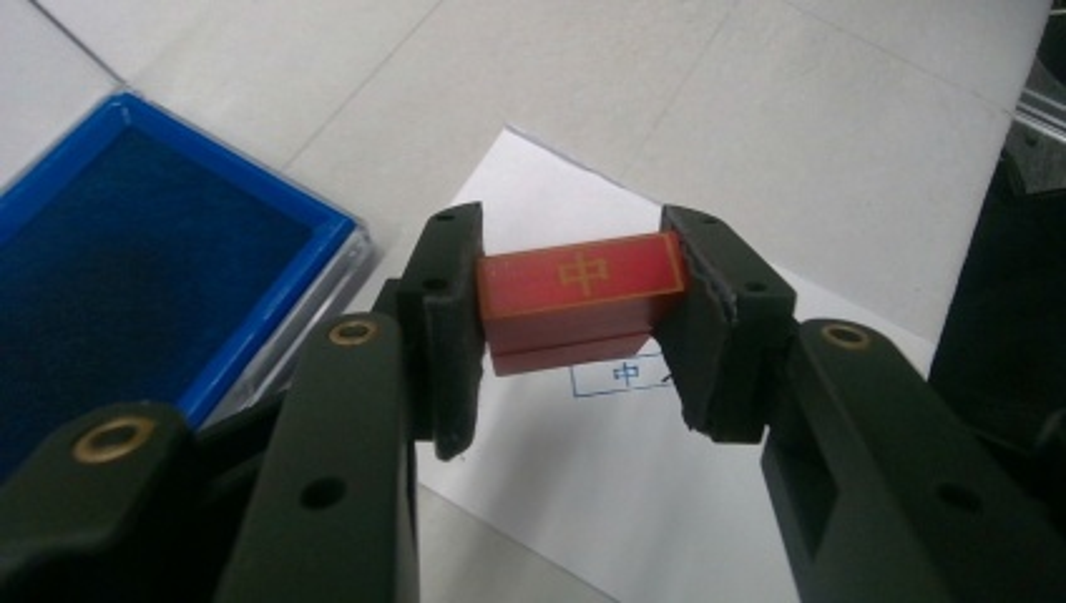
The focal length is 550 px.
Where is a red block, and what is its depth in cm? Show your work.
Location: (574, 297)
Endpoints: (484, 317), (683, 289)
Size in pixels = sqrt((683 - 484)^2 + (317 - 289)^2) = 201 px
Physical size: about 2.9 cm
Depth = focal length * physical size / size in pixels = 550 * 2.9 / 201 = 7.9 cm
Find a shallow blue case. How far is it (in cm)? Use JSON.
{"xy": [167, 247], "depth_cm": 14.5}
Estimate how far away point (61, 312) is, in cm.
13.7
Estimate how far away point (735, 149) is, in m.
0.18
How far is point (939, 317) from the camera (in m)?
0.17
